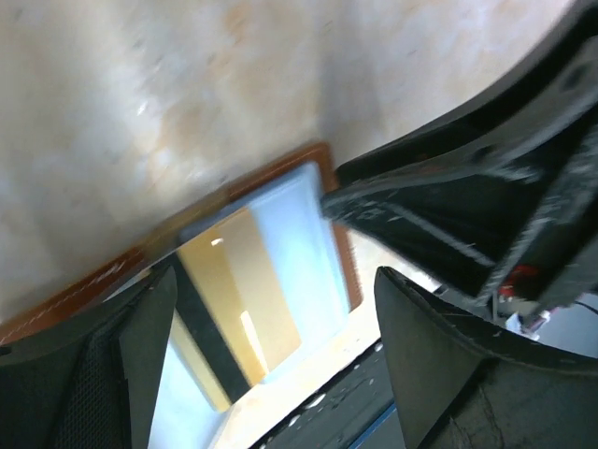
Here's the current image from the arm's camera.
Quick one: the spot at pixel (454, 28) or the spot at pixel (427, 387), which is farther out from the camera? The spot at pixel (454, 28)
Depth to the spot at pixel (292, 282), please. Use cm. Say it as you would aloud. Twenty centimetres
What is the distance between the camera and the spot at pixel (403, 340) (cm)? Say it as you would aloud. Twelve centimetres
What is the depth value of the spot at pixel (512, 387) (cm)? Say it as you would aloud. Six centimetres
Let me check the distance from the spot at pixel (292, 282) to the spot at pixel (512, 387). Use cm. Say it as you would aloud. Fourteen centimetres
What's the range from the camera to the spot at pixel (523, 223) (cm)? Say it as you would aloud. Fourteen centimetres
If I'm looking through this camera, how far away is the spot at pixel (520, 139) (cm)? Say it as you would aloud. Twelve centimetres
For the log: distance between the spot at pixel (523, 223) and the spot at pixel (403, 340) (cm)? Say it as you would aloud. Six centimetres
